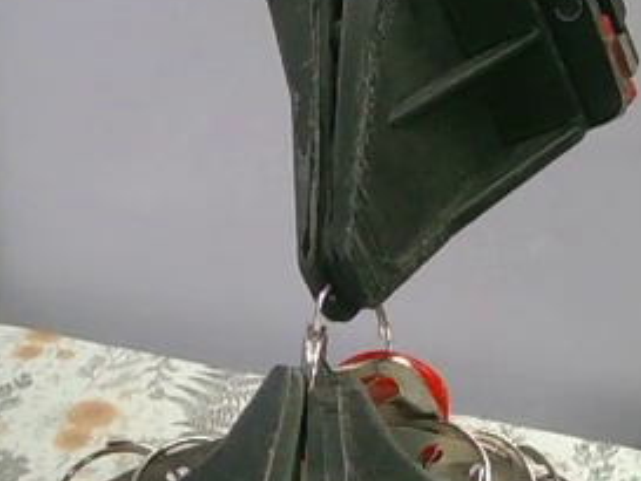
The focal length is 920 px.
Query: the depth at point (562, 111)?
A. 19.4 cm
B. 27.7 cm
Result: A. 19.4 cm
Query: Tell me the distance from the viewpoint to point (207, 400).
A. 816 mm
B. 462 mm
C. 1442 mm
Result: A. 816 mm
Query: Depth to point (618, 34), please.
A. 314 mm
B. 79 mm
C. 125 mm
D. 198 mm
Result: D. 198 mm
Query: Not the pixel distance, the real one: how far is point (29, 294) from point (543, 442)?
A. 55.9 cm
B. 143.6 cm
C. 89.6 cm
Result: A. 55.9 cm
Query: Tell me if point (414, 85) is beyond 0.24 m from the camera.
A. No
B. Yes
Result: A. No
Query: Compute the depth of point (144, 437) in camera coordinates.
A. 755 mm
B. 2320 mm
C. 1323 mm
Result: A. 755 mm
